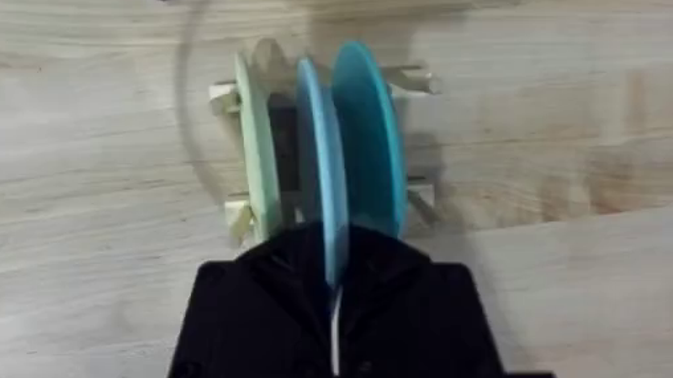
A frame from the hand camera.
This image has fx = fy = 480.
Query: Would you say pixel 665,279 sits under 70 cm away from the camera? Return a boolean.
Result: true
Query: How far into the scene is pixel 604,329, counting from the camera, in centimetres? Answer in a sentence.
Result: It's about 34.1 cm away.
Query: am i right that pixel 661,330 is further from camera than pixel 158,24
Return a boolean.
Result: true
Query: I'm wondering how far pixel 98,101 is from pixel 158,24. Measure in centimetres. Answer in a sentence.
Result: That's roughly 5.7 cm.
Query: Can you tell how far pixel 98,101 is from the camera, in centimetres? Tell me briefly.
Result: Depth: 28.4 cm.
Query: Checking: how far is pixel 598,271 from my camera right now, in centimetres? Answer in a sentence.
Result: Pixel 598,271 sits about 32.9 cm away.
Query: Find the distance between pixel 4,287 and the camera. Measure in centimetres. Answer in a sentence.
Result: Its depth is about 30.5 cm.
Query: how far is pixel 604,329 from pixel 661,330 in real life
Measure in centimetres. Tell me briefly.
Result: Just about 4.2 cm.
